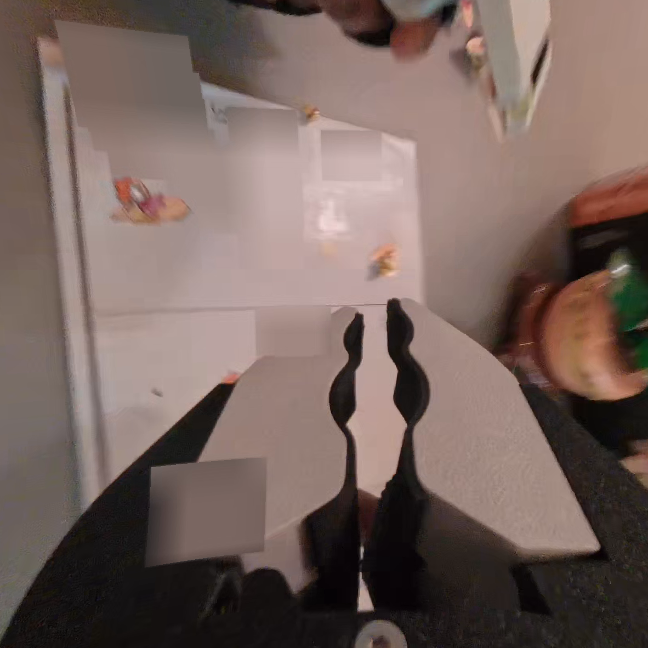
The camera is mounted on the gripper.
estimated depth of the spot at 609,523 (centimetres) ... 6
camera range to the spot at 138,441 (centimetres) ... 19
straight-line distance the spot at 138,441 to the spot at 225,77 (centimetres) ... 16
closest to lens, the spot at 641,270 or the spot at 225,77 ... spot at 225,77
